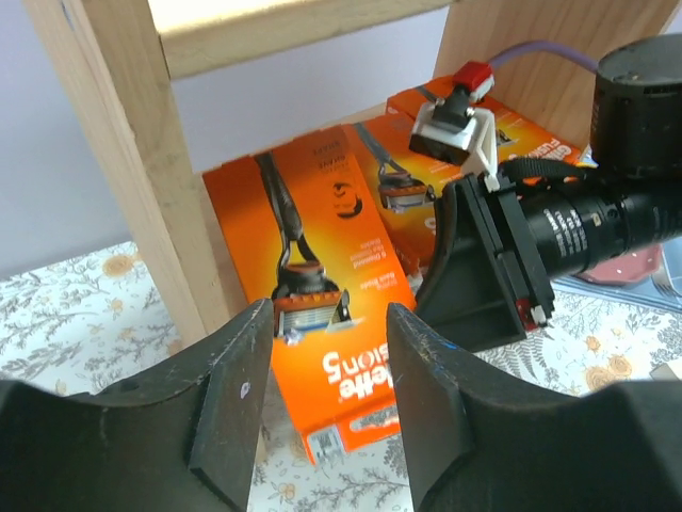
Operator: Would a line sliding down from the top of the photo reach the top tier before the orange pack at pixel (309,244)?
Robot: yes
Operator: Moving straight at a fixed speed, which of the orange pack or the top tier would take the camera more seconds to touch?
Robot: the orange pack
Operator: After turning this image 90 degrees to the left, is the top tier in the top or bottom half?
Robot: bottom
Operator: Would the top tier get closer to the centre if the camera's view shifted left?
Robot: yes
